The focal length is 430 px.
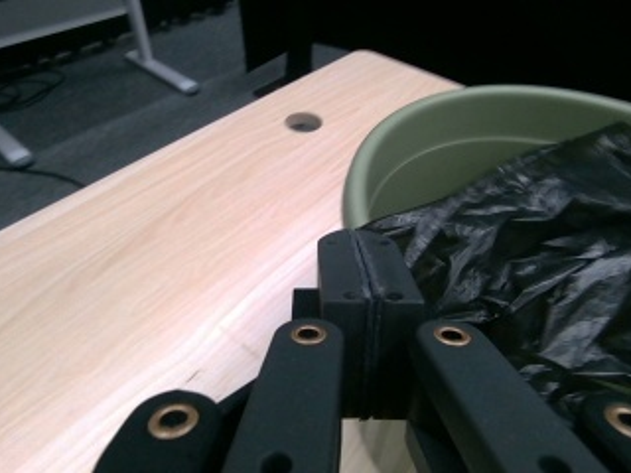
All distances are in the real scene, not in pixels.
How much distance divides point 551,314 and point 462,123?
0.518ft

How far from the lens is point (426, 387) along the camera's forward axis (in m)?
0.07

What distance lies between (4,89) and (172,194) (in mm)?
1969

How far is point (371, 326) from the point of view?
82 millimetres

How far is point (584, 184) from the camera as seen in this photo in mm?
168

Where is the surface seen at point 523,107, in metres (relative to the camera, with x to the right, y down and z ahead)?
(0.122, -0.076, 0.250)

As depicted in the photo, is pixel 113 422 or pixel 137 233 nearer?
pixel 113 422

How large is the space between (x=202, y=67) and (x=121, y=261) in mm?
1932

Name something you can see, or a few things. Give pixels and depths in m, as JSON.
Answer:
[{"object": "bin", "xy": [448, 148], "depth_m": 0.258}]

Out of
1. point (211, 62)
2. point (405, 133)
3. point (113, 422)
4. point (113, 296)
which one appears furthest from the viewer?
point (211, 62)

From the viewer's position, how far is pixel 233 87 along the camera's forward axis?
195.9 centimetres

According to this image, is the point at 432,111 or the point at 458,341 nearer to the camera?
the point at 458,341

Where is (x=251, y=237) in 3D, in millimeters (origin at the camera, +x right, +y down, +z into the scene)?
(-64, 1, 426)

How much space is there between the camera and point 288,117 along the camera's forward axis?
579mm

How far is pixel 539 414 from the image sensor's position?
54mm

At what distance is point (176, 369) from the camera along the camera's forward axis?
12.90 inches

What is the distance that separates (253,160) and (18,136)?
1596mm

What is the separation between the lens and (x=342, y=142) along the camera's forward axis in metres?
0.54
